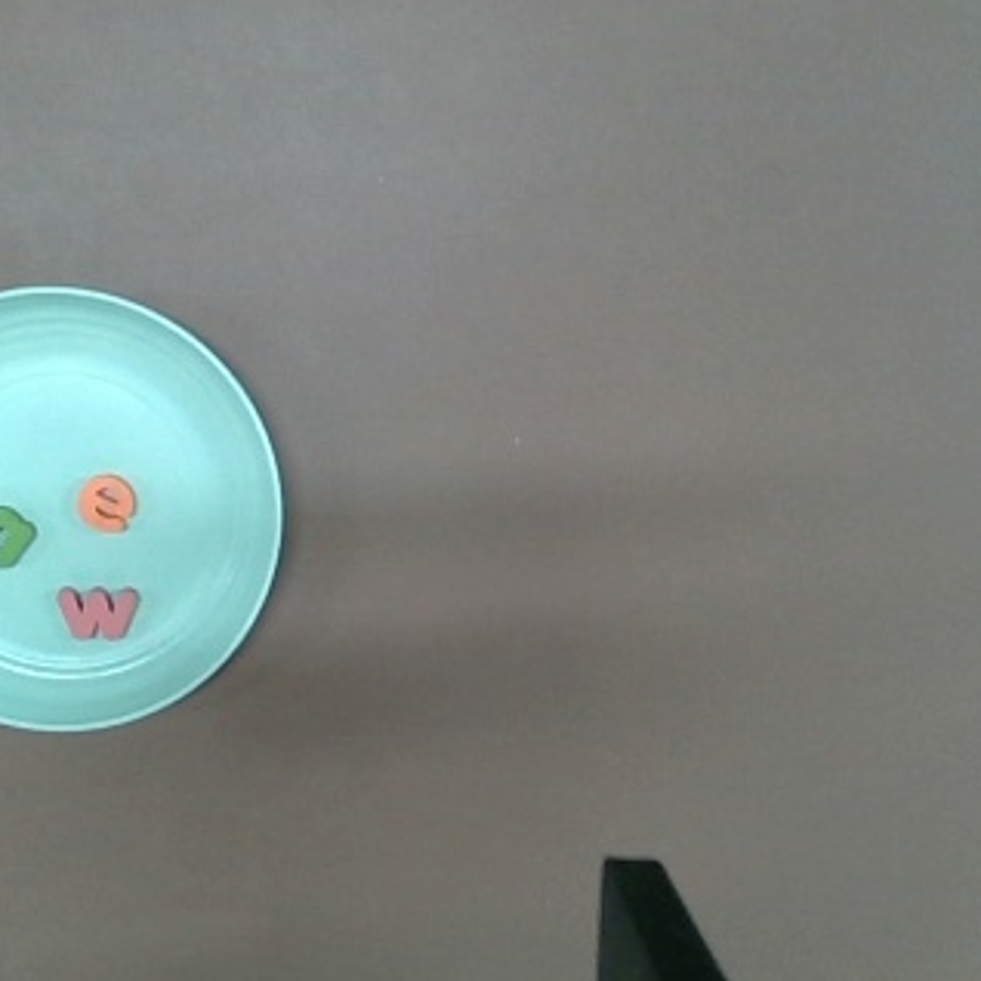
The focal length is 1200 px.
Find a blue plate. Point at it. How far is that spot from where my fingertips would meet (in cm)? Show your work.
Where the fingertips would meet: pixel (259, 880), depth ≈ 16.4 cm
Blue plate: pixel (53, 470), depth ≈ 54.0 cm
Forward = object depth - fingertip depth = 54.0 - 16.4 = 37.6 cm
Right of the fingertips ≈ -11.8 cm
Down from the fingertips ≈ -4.9 cm
Straight-line distance = √(forward² + right² + down²) = √(37.6² + (-11.8)² + (-4.9)²) = 39.7 cm
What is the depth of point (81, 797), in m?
0.568
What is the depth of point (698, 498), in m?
0.552
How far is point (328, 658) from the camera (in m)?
0.560
